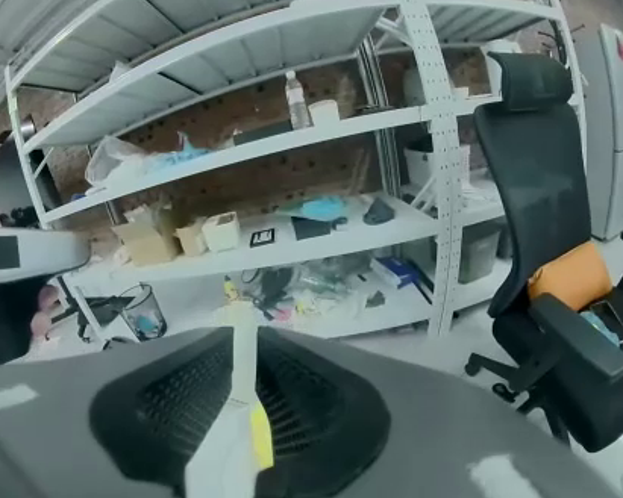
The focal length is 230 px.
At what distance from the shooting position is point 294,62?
0.966 meters

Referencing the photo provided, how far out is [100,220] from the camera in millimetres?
1309

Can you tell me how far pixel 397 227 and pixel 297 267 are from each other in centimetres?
69.7

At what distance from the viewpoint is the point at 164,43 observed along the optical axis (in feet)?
2.670

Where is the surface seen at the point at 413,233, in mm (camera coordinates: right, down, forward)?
(378, -49, 860)

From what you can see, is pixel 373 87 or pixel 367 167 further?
pixel 367 167

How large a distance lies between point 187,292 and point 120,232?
694mm

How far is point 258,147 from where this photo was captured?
68.0 cm

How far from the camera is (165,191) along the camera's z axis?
1294mm

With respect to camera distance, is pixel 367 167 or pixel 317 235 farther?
pixel 367 167

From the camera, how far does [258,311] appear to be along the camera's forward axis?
1.161 metres

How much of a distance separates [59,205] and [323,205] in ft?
5.073

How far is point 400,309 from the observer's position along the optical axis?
1.058 metres

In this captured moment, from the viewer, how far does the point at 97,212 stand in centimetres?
128.0

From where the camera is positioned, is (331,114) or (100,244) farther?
(100,244)

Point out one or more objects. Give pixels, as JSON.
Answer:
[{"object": "orange cushion", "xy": [569, 288]}]

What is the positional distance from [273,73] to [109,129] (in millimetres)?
1080

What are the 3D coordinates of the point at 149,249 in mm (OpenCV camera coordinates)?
(-717, 19, 854)
